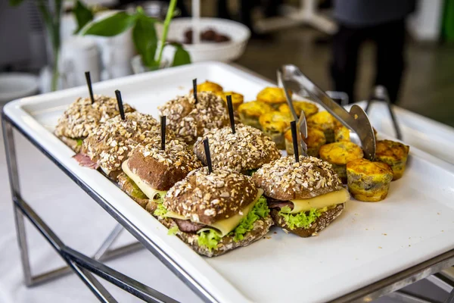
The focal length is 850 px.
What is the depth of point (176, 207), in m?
0.77
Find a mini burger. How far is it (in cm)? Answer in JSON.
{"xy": [216, 211], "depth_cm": 75.4}
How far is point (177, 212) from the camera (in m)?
0.77
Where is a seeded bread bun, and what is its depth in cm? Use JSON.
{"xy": [225, 240], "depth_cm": 75.8}
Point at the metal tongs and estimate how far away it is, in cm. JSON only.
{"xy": [332, 107], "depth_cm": 91.5}
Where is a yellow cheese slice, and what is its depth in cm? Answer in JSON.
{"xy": [225, 223], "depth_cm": 76.0}
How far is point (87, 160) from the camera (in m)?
0.88
